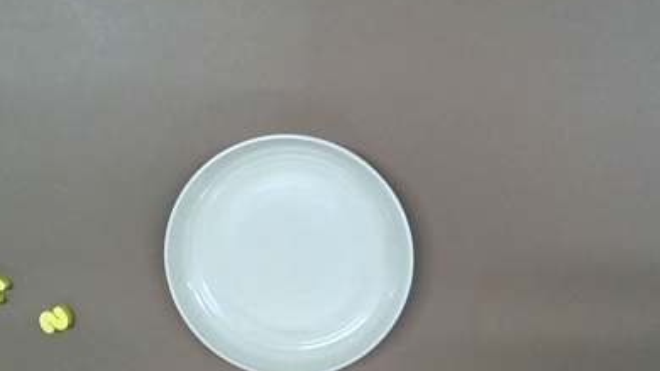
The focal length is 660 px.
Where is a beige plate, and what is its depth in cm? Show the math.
Location: (291, 254)
Endpoints: (165, 256), (413, 256)
Span in pixels = 413 - 165 = 248 px
Physical span ≈ 19.9 cm
Distance = focal length * physical span / span in pixels = 660 * 19.9 / 248 = 53.0 cm
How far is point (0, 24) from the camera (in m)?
0.520
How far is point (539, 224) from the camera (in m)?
0.537
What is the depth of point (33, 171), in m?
0.539
